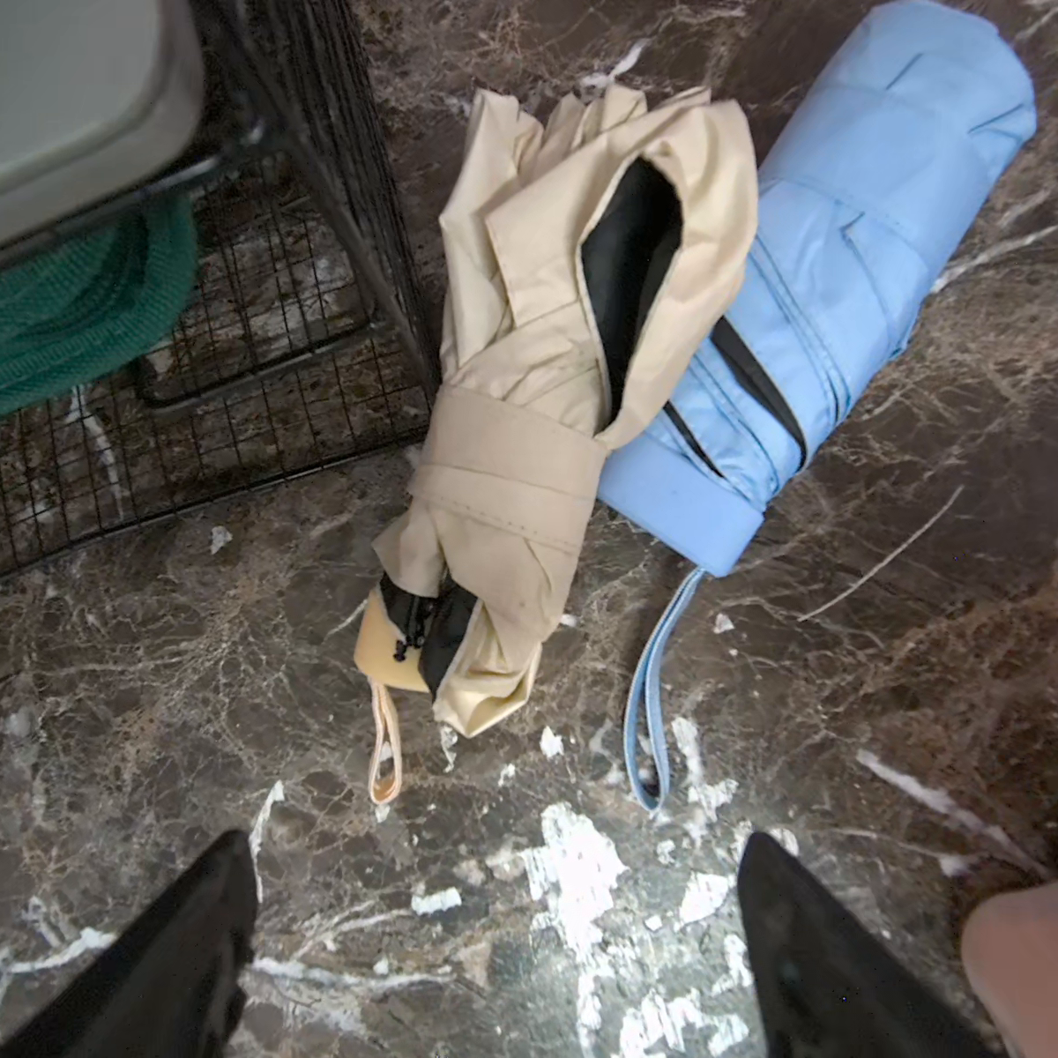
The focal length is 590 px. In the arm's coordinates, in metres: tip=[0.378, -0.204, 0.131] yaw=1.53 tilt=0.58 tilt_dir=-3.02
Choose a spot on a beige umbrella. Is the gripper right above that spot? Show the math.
Beige umbrella: at (602, 211)
Spot straight below the gripper: (527, 713)
Offset right in the image ≈ 0.023 m
Offset up in the image ≈ 0.125 m
Image right, in the arm's axes = (cos(yaw), sin(yaw)) = (cos(1.53), sin(1.53)) = (0.041, 0.999)
Image up, in the arm's axes = (-sin(yaw), cos(yaw)) = (-0.999, 0.041)
Move = offset right · image right + offset up · image up = 0.023 · (0.041, 0.999) + 0.125 · (-0.999, 0.041) = (-0.124, 0.028) m
Goal = tip + move = (0.378, -0.204) + (-0.124, 0.028) = (0.254, -0.176) m
Distance to move = √((-0.124)² + 0.028²) = 0.127 m
Lined up (within 0.02 m)? 0.127 ≥ 0.02, so no
